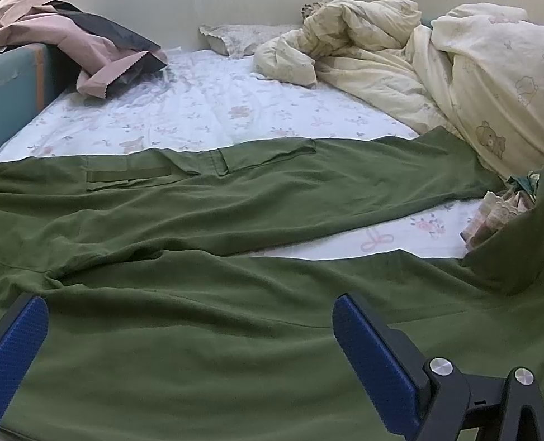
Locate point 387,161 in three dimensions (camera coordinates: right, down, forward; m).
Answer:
(0.213, -0.101, 0.597)

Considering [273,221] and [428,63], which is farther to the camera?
[428,63]

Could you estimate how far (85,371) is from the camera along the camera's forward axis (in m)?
0.252

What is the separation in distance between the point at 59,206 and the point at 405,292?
47.9 cm

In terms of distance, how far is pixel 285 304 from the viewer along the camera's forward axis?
13.72 inches

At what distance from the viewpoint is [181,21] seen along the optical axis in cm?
145.4

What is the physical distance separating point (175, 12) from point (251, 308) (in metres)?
1.602

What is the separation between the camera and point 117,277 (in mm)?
335

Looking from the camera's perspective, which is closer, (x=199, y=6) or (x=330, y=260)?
(x=330, y=260)

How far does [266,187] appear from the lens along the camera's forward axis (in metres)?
0.508

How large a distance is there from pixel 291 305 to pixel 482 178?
43.3cm

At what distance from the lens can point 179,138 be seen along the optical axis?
2.146 feet

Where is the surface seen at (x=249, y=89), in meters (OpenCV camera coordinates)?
(-0.055, -0.375, 0.940)

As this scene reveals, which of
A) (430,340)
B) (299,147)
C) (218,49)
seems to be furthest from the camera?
(218,49)

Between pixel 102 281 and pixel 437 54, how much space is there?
88.3 cm

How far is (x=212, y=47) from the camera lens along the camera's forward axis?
4.685 ft

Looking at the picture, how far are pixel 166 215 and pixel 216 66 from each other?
909 mm

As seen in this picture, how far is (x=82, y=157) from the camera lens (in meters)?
0.533

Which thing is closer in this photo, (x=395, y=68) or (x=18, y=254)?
(x=18, y=254)

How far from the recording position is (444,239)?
1.417 ft

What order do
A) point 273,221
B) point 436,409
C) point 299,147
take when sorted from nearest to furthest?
point 436,409 → point 273,221 → point 299,147

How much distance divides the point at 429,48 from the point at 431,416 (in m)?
0.941

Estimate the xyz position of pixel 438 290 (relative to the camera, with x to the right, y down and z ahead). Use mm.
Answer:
(193, 80, 356)
